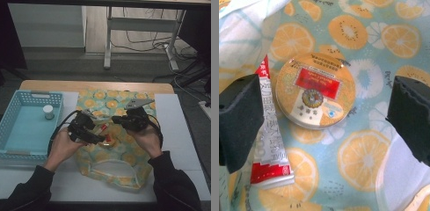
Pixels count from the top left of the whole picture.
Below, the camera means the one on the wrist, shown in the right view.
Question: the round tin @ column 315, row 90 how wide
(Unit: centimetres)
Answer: Roughly 6.9 cm.

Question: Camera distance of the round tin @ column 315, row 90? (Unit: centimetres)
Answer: Roughly 16.6 cm.

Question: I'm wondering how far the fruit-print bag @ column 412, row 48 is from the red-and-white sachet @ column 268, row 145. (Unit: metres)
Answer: Roughly 0.199 m.

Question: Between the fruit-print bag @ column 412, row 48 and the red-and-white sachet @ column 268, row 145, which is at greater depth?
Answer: The fruit-print bag.

